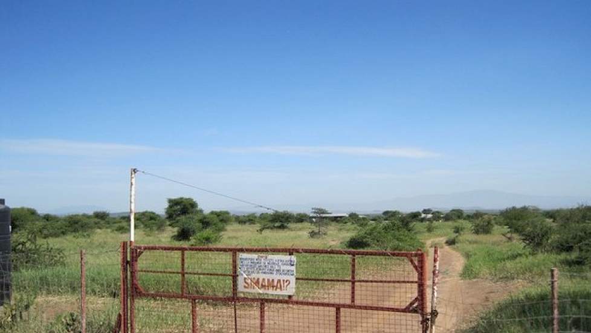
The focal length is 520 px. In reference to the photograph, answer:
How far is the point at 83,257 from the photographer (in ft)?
29.6

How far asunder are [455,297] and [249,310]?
6245 millimetres

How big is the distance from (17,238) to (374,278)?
51.2 ft

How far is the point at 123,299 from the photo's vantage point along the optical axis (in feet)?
29.5

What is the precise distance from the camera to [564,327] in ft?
26.8

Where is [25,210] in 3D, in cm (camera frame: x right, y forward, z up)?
(-3149, 6103, -510)

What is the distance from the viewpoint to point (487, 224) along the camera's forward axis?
4619 centimetres

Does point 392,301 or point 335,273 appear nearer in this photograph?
point 392,301

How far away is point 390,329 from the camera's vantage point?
10.9 meters

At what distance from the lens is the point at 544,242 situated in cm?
2328

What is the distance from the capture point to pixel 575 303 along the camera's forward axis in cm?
919

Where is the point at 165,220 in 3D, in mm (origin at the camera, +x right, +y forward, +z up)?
(-16510, 66750, -6812)

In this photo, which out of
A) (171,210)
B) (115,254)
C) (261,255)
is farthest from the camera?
(171,210)

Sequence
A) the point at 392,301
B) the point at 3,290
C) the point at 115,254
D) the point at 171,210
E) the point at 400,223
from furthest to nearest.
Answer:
the point at 171,210 → the point at 400,223 → the point at 115,254 → the point at 392,301 → the point at 3,290

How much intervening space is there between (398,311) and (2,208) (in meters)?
10.1

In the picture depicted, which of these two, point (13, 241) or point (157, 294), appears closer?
point (157, 294)

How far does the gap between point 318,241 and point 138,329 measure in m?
27.7

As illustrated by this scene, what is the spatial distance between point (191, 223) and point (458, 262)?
2358 centimetres

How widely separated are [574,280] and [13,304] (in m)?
12.2

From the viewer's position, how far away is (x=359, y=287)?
1792 centimetres

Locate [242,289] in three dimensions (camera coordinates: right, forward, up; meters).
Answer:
(-0.84, 8.35, -1.95)

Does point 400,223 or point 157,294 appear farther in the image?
point 400,223

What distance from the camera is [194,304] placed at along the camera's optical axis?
8.52 metres
